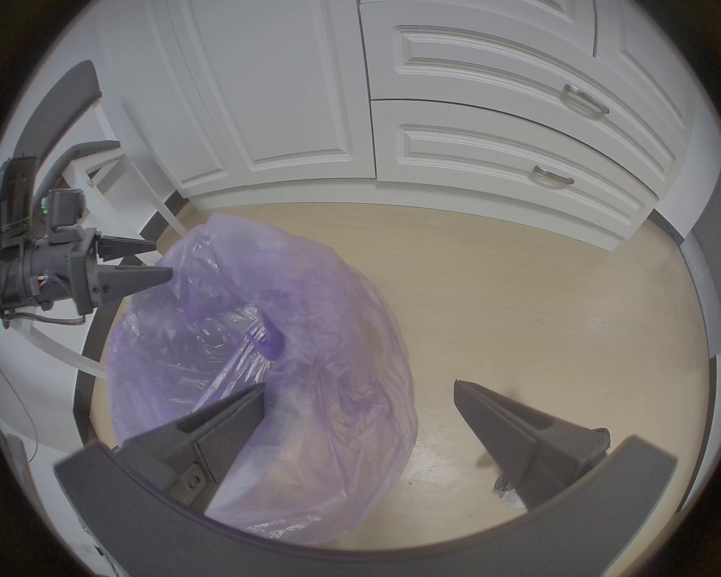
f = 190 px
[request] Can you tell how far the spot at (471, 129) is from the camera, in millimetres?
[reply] About 269 millimetres from the camera.
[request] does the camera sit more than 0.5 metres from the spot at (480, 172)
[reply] No.
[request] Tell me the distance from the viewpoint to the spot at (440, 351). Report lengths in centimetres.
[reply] Roughly 30.6 centimetres from the viewpoint.
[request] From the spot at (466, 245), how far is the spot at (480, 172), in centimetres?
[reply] roughly 16.5 centimetres
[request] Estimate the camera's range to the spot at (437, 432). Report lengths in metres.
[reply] 0.244 metres.
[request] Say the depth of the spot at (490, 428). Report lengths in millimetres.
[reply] I'd say 57 millimetres.
